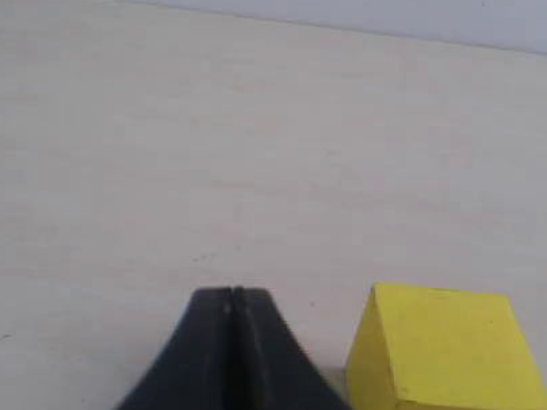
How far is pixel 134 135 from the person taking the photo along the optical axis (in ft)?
1.529

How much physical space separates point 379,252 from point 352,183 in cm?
6.7

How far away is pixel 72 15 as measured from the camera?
0.608 meters

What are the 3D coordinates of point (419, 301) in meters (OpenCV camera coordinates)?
(0.061, 0.040, 0.288)

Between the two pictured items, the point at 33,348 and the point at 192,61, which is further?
the point at 192,61

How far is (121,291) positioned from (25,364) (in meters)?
0.061

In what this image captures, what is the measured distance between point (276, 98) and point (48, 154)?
0.189 m

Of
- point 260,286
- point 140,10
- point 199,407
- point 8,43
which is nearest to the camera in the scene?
point 199,407

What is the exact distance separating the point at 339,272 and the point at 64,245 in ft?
0.513

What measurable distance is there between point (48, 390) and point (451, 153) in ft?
1.076

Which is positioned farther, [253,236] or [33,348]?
[253,236]

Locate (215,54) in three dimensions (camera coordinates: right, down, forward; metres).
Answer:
(-0.051, -0.133, 0.582)

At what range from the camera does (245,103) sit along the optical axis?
1.710ft

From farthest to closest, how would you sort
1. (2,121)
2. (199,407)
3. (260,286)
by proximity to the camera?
(2,121) > (260,286) > (199,407)

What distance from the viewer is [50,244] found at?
37.1 cm

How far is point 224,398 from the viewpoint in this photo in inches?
3.37

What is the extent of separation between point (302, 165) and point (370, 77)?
160 millimetres

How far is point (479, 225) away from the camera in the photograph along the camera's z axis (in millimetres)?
437

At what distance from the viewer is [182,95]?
0.518 metres

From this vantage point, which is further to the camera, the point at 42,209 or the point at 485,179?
the point at 485,179

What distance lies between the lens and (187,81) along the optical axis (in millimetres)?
537

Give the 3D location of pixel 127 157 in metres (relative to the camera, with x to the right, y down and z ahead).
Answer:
(-0.099, -0.032, 0.445)

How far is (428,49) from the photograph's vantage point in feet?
2.113
